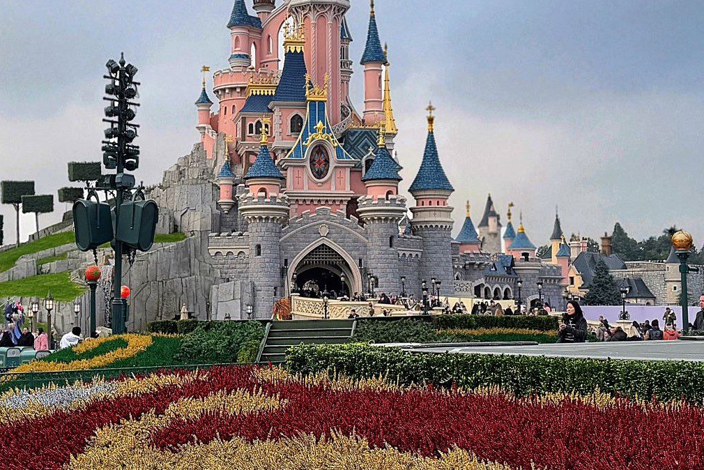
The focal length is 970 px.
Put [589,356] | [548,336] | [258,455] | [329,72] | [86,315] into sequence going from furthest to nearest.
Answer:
[329,72] > [86,315] > [548,336] > [589,356] > [258,455]

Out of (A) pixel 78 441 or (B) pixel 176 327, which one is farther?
(B) pixel 176 327

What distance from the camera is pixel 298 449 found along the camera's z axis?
7460mm

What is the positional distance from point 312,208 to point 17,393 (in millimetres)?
45966

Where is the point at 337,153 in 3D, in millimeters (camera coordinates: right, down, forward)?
(-951, -4989, 59574)

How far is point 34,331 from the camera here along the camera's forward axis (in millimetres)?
47110

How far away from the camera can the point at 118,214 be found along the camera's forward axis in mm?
15451

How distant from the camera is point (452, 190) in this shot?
60.2m

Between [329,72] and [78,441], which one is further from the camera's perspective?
[329,72]

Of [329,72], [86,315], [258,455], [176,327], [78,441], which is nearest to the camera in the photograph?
[258,455]

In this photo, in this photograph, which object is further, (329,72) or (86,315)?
(329,72)

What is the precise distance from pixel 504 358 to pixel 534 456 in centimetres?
343

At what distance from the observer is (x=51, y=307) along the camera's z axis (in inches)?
1999

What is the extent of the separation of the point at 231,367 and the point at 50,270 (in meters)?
55.4

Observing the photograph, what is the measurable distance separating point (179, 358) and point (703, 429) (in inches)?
670

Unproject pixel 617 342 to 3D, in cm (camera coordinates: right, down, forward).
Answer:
(454, 184, 1694)

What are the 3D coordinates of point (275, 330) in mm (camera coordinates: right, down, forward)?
(-2231, 2793, 28162)

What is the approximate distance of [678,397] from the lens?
8.68 m

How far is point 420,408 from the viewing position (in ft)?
29.0

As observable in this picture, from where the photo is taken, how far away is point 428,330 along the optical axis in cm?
2634

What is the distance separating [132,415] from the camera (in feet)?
31.3

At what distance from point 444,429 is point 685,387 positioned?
242 cm

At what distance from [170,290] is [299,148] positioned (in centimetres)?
1155
